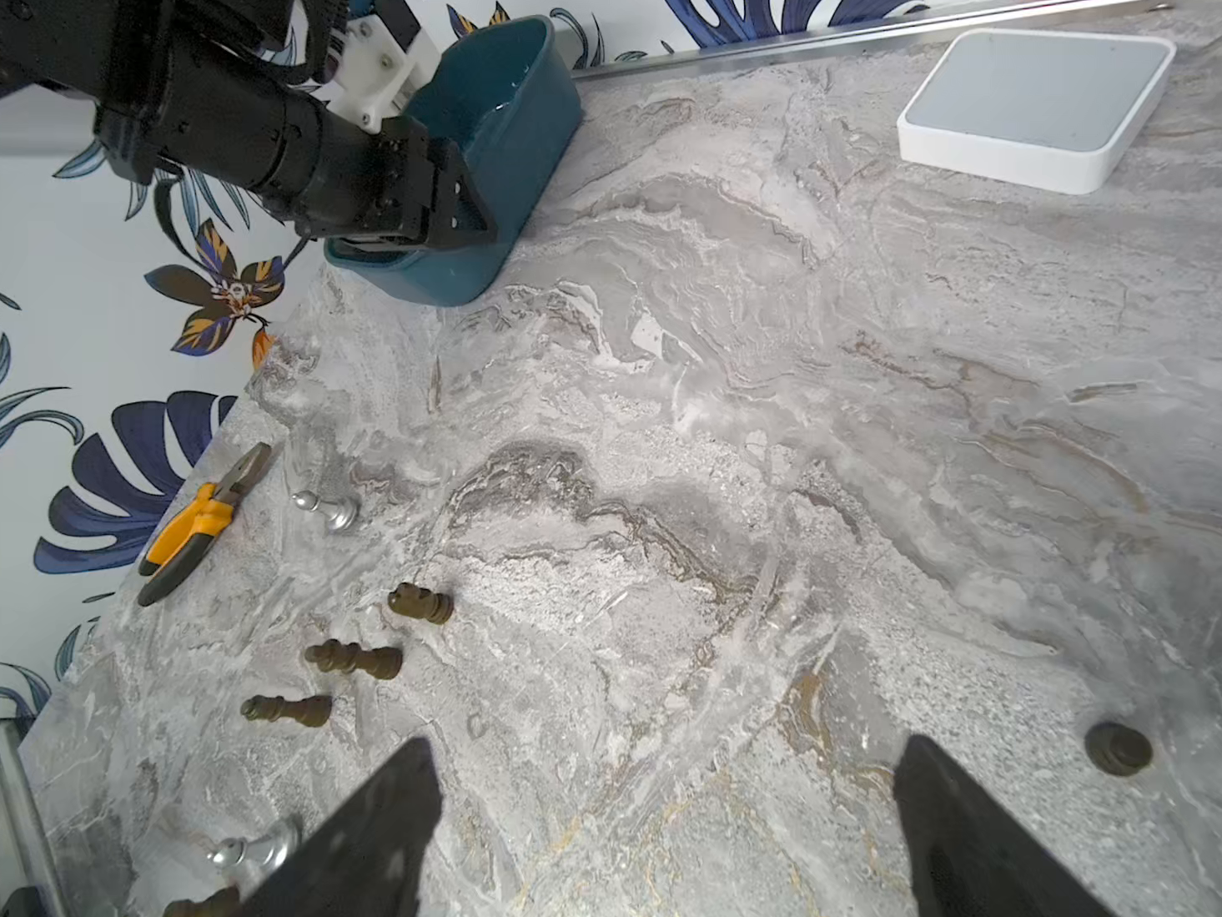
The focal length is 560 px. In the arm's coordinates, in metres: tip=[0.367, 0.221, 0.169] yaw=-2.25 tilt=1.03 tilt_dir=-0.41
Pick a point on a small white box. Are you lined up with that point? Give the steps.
Small white box: pixel (1032, 105)
Going straight down, the gripper lands at: (833, 781)
Error right in the picture ≈ 0.142 m
Error up in the picture ≈ 0.276 m
Picture right, in the arm's axes = (cos(yaw), sin(yaw)) = (cos(-2.25), sin(-2.25)) = (-0.628, -0.778)
Picture up, in the arm's axes = (-sin(yaw), cos(yaw)) = (0.778, -0.628)
Move = error right · picture right + error up · picture up = 0.142 · (-0.628, -0.778) + 0.276 · (0.778, -0.628) = (0.126, -0.284) m
Goal = tip + move = (0.367, 0.221) + (0.126, -0.284) = (0.493, -0.063) m
Distance to move = √(0.126² + (-0.284)²) = 0.311 m
Lined up (within 0.02 m)? 0.311 ≥ 0.02, so no
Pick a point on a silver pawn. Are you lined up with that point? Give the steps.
Silver pawn: pixel (337, 512)
Going straight down, the gripper lands at: (833, 781)
Error right in the picture ≈ -0.347 m
Error up in the picture ≈ 0.165 m
Picture right, in the arm's axes = (cos(yaw), sin(yaw)) = (cos(-2.25), sin(-2.25)) = (-0.628, -0.778)
Picture up, in the arm's axes = (-sin(yaw), cos(yaw)) = (0.778, -0.628)
Move = error right · picture right + error up · picture up = -0.347 · (-0.628, -0.778) + 0.165 · (0.778, -0.628) = (0.346, 0.166) m
Goal = tip + move = (0.367, 0.221) + (0.346, 0.166) = (0.713, 0.387) m
Distance to move = √(0.346² + 0.166²) = 0.384 m
Lined up (within 0.02 m)? 0.384 ≥ 0.02, so no
